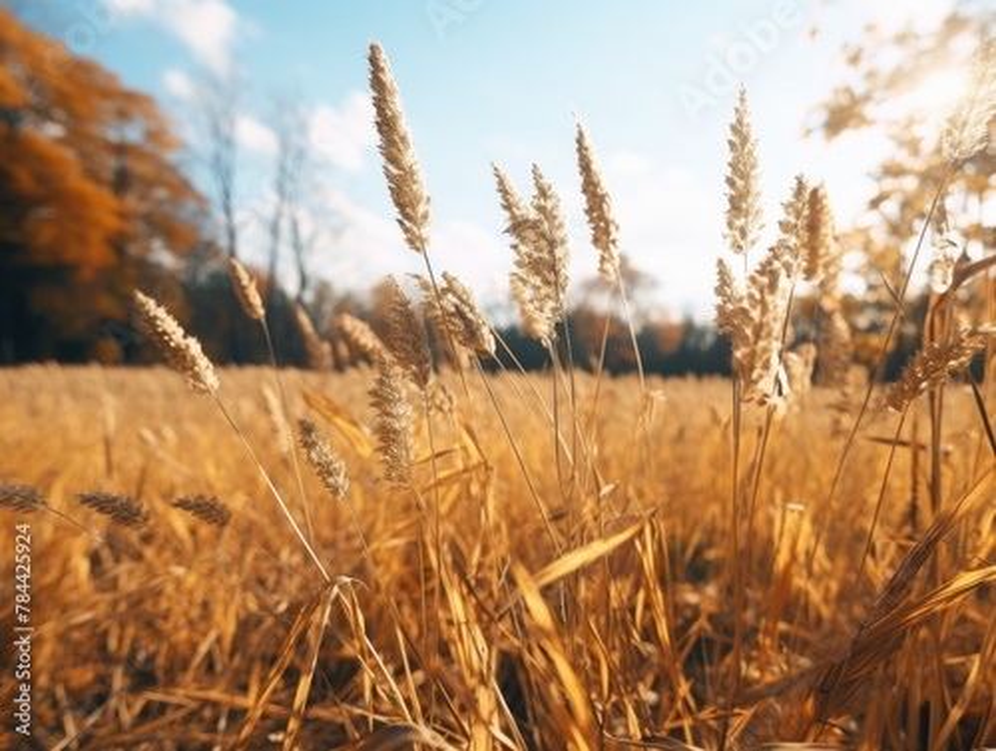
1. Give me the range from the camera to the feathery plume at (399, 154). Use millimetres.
410mm
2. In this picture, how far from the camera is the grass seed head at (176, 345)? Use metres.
0.426m
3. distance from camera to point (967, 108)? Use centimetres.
39.6cm
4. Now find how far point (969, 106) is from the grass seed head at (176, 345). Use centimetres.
38.5cm
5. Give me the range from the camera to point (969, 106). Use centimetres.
39.5cm
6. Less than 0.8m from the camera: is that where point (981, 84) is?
yes
